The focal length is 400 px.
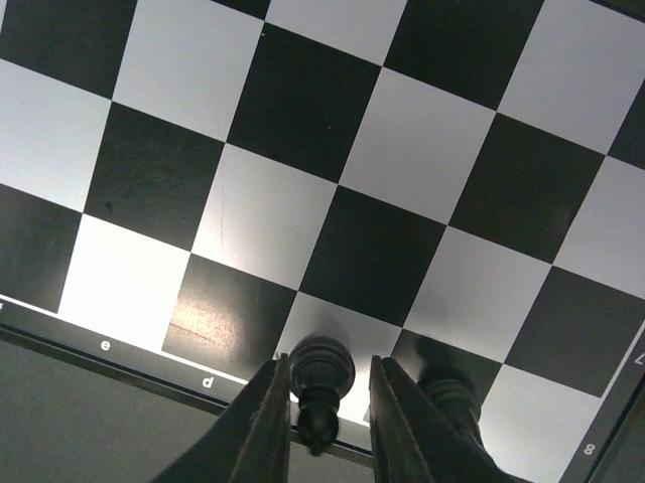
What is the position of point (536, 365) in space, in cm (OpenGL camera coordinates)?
(6.3, -3.6, -11.3)

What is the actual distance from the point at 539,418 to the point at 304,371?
0.238ft

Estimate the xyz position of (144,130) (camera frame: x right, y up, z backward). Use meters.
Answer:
(-0.046, 0.030, -0.103)

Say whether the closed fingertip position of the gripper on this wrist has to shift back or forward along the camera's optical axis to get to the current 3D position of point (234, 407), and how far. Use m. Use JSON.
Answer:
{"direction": "back", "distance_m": 0.028}

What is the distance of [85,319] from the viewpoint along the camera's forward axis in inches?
4.46

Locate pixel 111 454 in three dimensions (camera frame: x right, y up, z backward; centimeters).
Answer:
(-7.4, -7.6, -14.0)

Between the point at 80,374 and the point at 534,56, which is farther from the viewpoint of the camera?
the point at 80,374

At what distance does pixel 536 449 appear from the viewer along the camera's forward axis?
0.118 meters

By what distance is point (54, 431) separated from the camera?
0.455 feet

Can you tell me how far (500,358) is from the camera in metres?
0.113

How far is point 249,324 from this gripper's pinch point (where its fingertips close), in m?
0.030

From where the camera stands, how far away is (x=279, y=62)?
99mm

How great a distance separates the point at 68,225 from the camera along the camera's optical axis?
0.108 m

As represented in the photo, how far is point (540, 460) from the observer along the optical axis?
11.9cm

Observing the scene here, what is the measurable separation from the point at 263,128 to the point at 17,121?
0.066m

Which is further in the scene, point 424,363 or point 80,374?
point 80,374

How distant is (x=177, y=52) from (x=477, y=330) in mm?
110

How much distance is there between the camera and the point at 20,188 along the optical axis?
4.21 inches

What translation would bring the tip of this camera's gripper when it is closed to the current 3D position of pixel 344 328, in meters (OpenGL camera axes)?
(0.004, 0.009, -0.016)

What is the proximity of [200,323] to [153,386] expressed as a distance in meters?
0.026

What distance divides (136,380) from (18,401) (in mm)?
57

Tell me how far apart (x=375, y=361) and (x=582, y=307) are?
6.5cm

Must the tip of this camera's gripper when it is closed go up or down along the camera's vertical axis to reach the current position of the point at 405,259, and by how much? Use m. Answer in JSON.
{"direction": "up", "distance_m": 0.029}

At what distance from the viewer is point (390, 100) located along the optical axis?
0.100 metres
